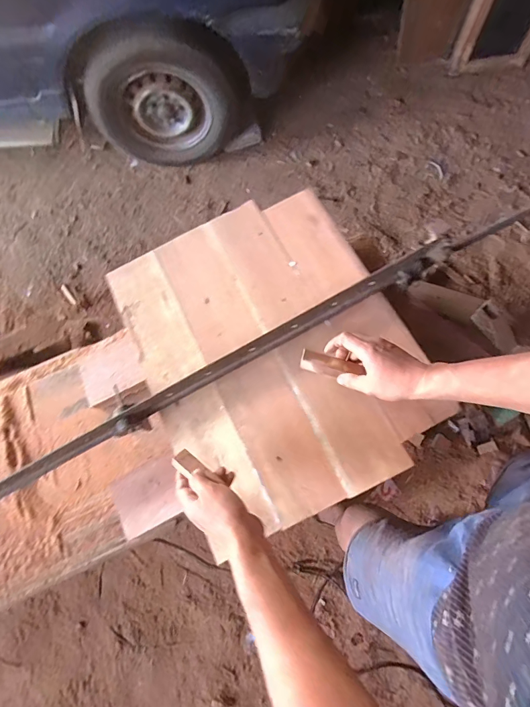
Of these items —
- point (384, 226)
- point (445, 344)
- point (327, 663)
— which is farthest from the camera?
point (384, 226)

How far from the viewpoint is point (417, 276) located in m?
0.67

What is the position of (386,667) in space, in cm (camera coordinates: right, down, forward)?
(37.4, 96.9, 119.1)

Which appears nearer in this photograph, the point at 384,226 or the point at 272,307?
the point at 272,307

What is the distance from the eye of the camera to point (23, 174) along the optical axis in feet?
6.17

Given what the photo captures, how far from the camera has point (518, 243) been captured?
1721 mm

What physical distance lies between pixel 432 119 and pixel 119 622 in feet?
8.44

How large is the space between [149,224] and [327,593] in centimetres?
170.8

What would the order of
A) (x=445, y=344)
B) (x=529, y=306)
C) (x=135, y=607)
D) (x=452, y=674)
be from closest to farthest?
(x=452, y=674) → (x=135, y=607) → (x=445, y=344) → (x=529, y=306)

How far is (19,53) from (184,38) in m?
0.60

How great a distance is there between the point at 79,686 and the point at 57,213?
1.88m

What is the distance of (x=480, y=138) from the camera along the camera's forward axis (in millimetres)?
1974

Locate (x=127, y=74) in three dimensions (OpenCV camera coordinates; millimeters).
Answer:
(-538, -1090, 1503)

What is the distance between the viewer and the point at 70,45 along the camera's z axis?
1.41 m

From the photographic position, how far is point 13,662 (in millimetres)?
1190

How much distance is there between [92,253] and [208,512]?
65.53 inches

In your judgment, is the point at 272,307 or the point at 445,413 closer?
the point at 445,413

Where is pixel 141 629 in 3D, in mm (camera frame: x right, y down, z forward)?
(-395, 881, 1230)

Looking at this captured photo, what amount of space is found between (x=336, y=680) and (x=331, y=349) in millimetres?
386

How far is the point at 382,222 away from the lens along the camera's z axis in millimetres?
1839

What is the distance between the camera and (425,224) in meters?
1.80

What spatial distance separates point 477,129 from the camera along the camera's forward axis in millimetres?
1979

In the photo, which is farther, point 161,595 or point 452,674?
point 161,595
